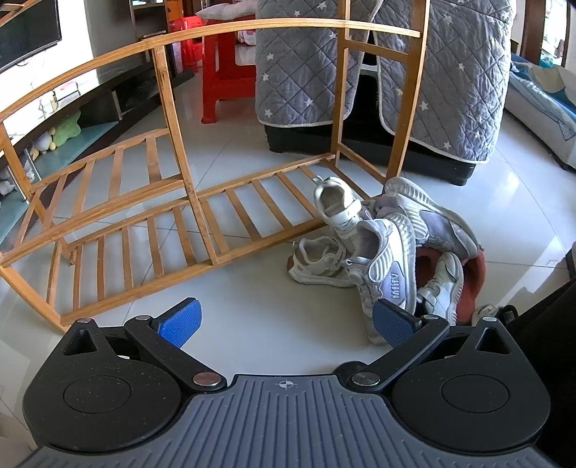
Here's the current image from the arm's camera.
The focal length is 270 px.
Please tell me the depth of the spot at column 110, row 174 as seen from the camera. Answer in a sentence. The estimated depth of the spot at column 110, row 174 from the camera is 31.1 inches.
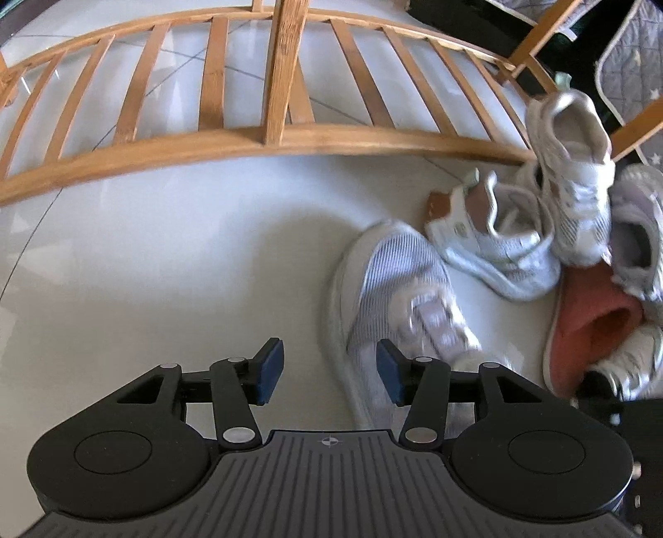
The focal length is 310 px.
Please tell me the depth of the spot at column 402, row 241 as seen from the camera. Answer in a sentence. The estimated depth of the spot at column 402, row 241 from the camera is 7.5 inches.
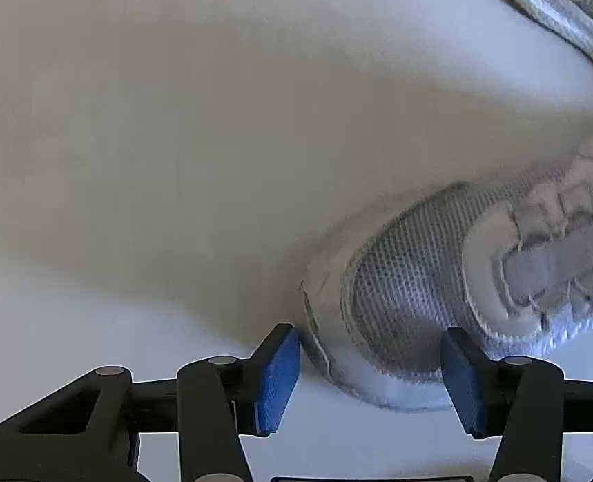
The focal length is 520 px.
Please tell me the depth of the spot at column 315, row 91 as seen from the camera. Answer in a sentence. The estimated depth of the spot at column 315, row 91 from the camera is 7.9 inches.
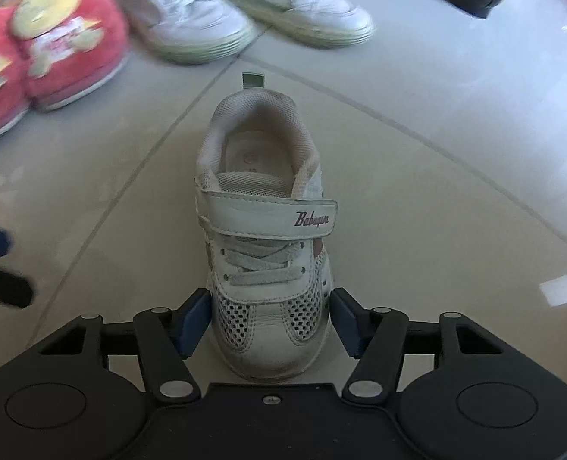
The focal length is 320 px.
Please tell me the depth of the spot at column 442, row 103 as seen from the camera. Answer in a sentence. The estimated depth of the spot at column 442, row 103 from the camera is 10.0 inches.
